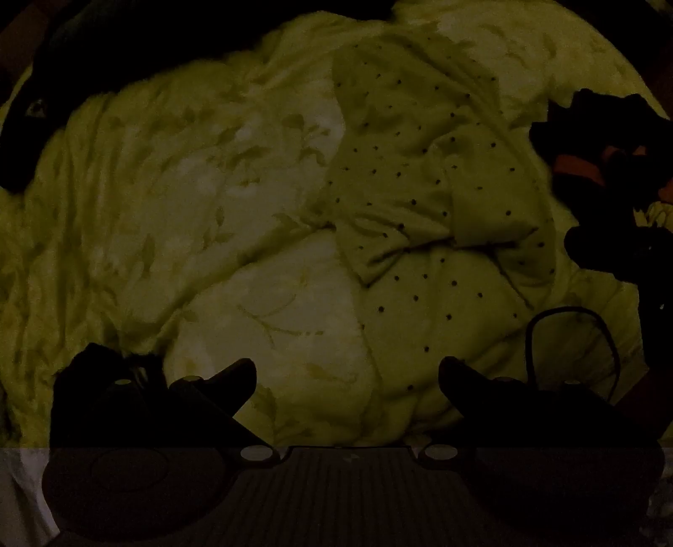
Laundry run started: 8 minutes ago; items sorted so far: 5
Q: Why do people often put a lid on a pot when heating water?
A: A lid traps heat, so the water boils faster.
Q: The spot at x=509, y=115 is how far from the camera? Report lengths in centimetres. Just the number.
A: 25.2
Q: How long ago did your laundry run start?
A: The laundry run started 8 minutes ago.
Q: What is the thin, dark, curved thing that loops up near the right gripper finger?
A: A black cable or cord loop
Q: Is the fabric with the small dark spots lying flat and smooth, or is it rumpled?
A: It is rumpled, with folds and creases across it.
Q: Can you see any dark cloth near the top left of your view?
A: Yes, there is dark cloth near the top left.
